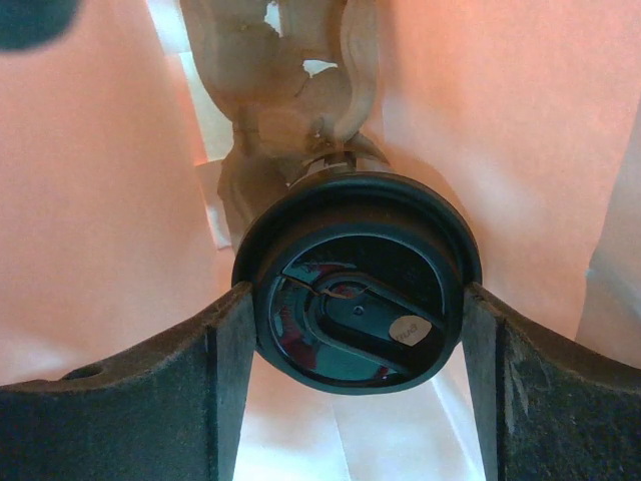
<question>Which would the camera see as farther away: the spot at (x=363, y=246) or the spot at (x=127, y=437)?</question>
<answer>spot at (x=363, y=246)</answer>
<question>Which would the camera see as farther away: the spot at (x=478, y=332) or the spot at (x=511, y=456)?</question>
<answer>spot at (x=478, y=332)</answer>
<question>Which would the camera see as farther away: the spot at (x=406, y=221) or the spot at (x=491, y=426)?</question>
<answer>spot at (x=406, y=221)</answer>
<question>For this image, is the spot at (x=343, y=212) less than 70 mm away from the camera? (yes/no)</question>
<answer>no</answer>
